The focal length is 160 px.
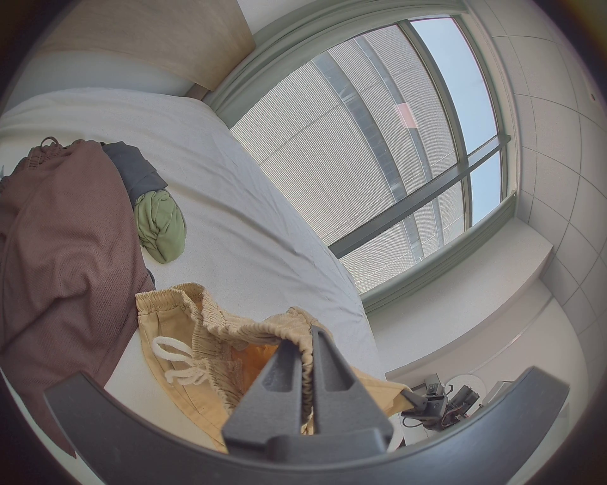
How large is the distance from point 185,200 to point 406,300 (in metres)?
2.348

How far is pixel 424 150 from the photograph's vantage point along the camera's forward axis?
3.678 feet

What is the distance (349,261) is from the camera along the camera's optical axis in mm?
1622

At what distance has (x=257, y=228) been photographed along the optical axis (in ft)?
1.811

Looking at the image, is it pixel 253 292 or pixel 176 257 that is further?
pixel 253 292

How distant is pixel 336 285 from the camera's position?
99.7cm

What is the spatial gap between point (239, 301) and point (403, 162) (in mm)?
1550

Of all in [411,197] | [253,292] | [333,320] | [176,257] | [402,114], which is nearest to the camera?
[176,257]

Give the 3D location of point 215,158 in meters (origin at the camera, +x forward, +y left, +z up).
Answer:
(0.546, 0.339, 0.326)

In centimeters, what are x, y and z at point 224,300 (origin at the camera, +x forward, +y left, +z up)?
(29.5, 15.4, -11.4)

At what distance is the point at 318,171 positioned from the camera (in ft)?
3.989

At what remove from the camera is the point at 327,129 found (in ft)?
3.393

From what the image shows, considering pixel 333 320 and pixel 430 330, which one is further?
pixel 430 330

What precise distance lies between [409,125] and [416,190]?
1.977 ft

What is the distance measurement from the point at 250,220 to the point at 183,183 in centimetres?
24.1

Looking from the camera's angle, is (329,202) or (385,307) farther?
(385,307)

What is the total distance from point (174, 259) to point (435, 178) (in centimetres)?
193.2

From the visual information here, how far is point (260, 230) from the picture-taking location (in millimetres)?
561

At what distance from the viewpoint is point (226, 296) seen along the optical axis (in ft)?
1.001

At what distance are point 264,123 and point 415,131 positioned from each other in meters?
1.209

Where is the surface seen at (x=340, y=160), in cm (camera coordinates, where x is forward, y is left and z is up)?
(117.1, -29.1, 63.9)

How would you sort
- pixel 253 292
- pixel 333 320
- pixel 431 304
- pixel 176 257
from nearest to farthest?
1. pixel 176 257
2. pixel 253 292
3. pixel 333 320
4. pixel 431 304

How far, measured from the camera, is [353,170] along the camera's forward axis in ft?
4.006
